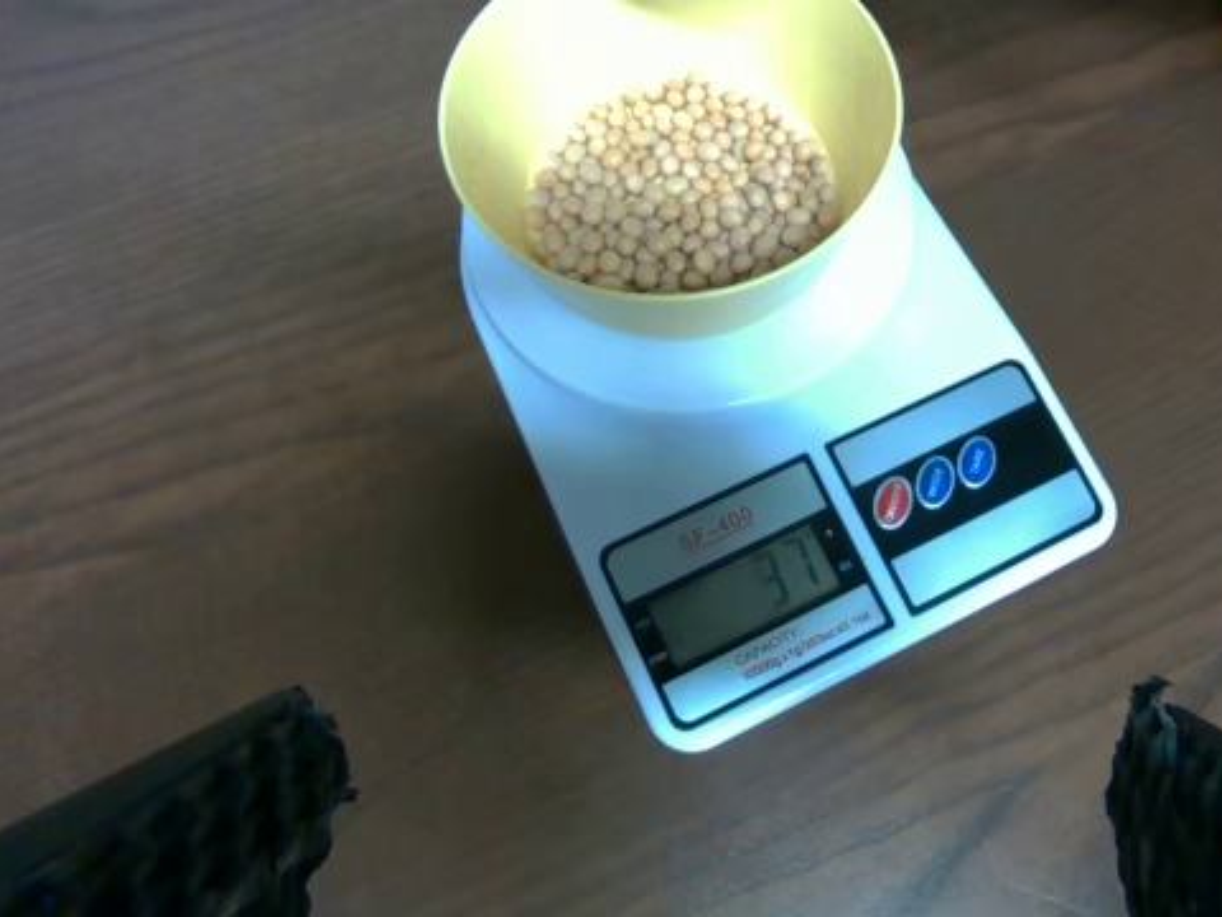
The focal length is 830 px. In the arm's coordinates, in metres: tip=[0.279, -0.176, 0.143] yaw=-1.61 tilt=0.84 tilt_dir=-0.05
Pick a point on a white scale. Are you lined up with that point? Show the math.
White scale: pixel (821, 475)
Spot straight below the gripper: (727, 776)
Gap right in the image ~ 0.027 m
Gap up in the image ~ 0.082 m
Image right, in the arm's axes = (cos(yaw), sin(yaw)) = (cos(-1.61), sin(-1.61)) = (-0.039, -0.999)
Image up, in the arm's axes = (-sin(yaw), cos(yaw)) = (0.999, -0.039)
Move = gap right * image right + gap up * image up = 0.027 * (-0.039, -0.999) + 0.082 * (0.999, -0.039) = (0.081, -0.030) m
Goal = tip + move = (0.279, -0.176) + (0.081, -0.030) = (0.360, -0.206) m
Length of the move = sqrt(0.081**2 + (-0.030)**2) = 0.086 m
Lined up (within 0.02 m)? 0.086 >= 0.02, so no
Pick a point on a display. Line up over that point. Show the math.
Display: pixel (770, 582)
Spot straight below the gripper: (727, 776)
Gap right in the image ~ 0.012 m
Gap up in the image ~ 0.052 m
Image right, in the arm's axes = (cos(yaw), sin(yaw)) = (cos(-1.61), sin(-1.61)) = (-0.039, -0.999)
Image up, in the arm's axes = (-sin(yaw), cos(yaw)) = (0.999, -0.039)
Move = gap right * image right + gap up * image up = 0.012 * (-0.039, -0.999) + 0.052 * (0.999, -0.039) = (0.051, -0.014) m
Goal = tip + move = (0.279, -0.176) + (0.051, -0.014) = (0.330, -0.190) m
Length of the move = sqrt(0.051**2 + (-0.014)**2) = 0.053 m
Already lined up (within 0.02 m)? 0.053 >= 0.02, so no
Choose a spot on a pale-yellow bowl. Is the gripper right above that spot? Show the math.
Pale-yellow bowl: pixel (551, 54)
Spot straight below the gripper: (727, 776)
Gap right in the image ~ -0.053 m
Gap up in the image ~ 0.192 m
Image right, in the arm's axes = (cos(yaw), sin(yaw)) = (cos(-1.61), sin(-1.61)) = (-0.039, -0.999)
Image up, in the arm's axes = (-sin(yaw), cos(yaw)) = (0.999, -0.039)
Move = gap right * image right + gap up * image up = -0.053 * (-0.039, -0.999) + 0.192 * (0.999, -0.039) = (0.194, 0.045) m
Goal = tip + move = (0.279, -0.176) + (0.194, 0.045) = (0.473, -0.131) m
Length of the move = sqrt(0.194**2 + 0.045**2) = 0.199 m
Lined up (within 0.02 m)? 0.199 >= 0.02, so no
